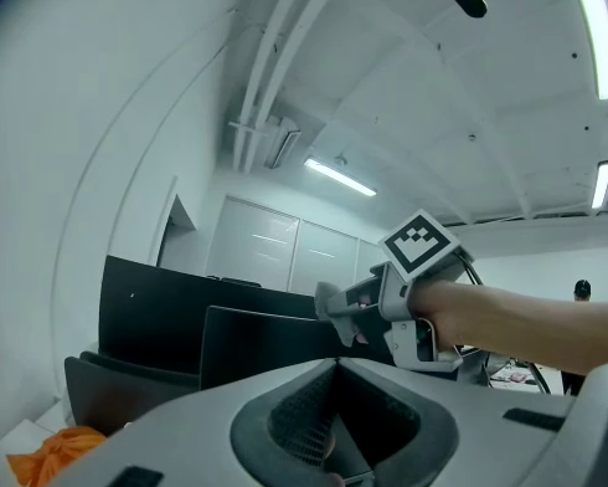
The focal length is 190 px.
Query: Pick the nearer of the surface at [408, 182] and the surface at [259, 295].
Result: surface at [259, 295]
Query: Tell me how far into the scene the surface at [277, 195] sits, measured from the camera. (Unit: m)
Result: 3.00
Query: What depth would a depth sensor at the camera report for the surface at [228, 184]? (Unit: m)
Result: 2.73
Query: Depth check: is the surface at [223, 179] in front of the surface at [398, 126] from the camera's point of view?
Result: no
